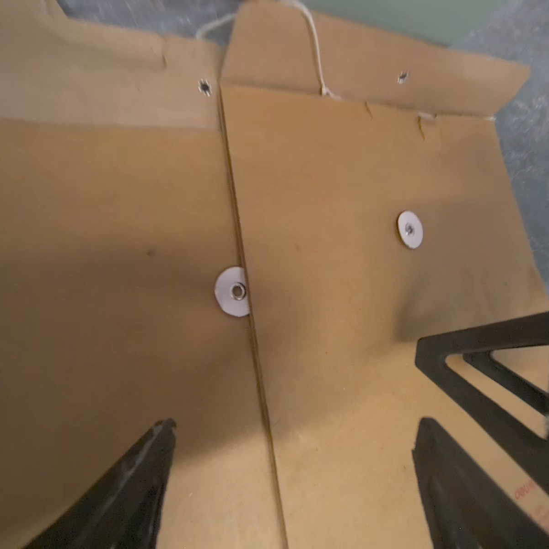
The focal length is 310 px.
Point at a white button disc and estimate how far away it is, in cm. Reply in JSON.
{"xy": [409, 230], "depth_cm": 21.4}
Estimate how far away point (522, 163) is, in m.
0.29
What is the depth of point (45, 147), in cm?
14.6
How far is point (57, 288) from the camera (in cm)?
13.7
